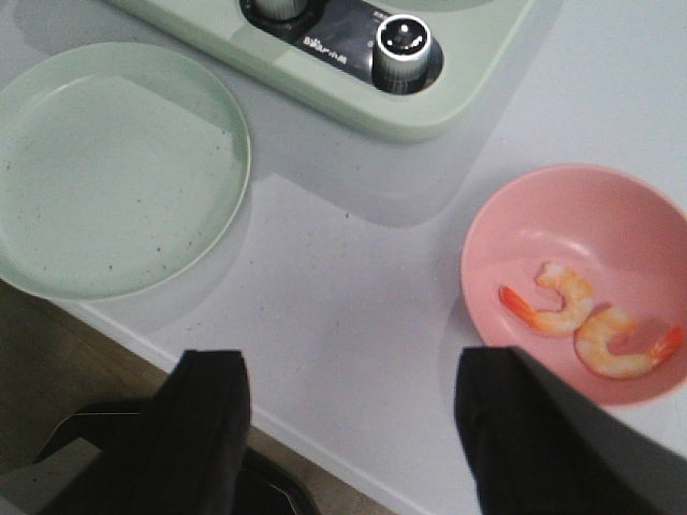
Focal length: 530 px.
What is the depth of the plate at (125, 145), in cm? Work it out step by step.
Physical size ≈ 17.5 cm
Edges: (125, 43), (125, 294)
Size in pixels = 294 − 43 = 251 px
Depth = focal length × physical size / size in pixels = 530 × 17.5 / 251 = 37.0 cm
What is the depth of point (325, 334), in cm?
32.9
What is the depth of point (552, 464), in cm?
8.1
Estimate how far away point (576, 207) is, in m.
0.32
